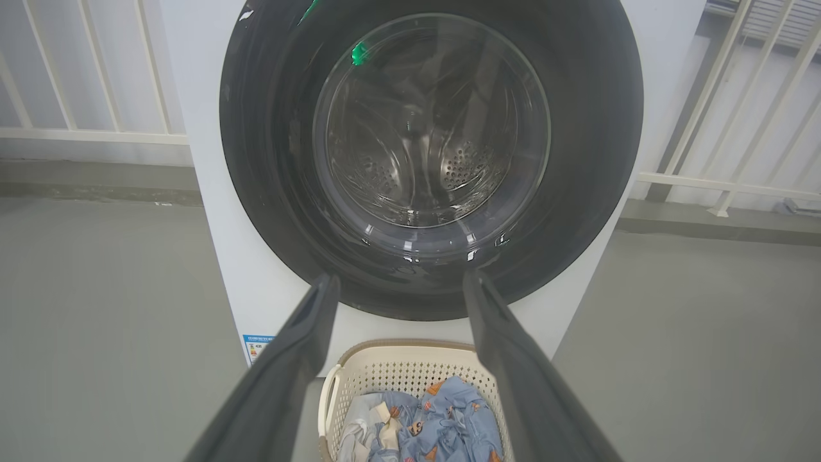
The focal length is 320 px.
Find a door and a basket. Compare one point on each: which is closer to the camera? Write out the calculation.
Door: pixel (269, 160), depth ≈ 37.1 cm
Basket: pixel (401, 369), depth ≈ 56.1 cm
Comparison: 37.1 < 56.1
Answer: door
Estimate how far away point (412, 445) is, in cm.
45.6
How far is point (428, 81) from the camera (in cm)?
38.1
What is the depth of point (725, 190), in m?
1.268
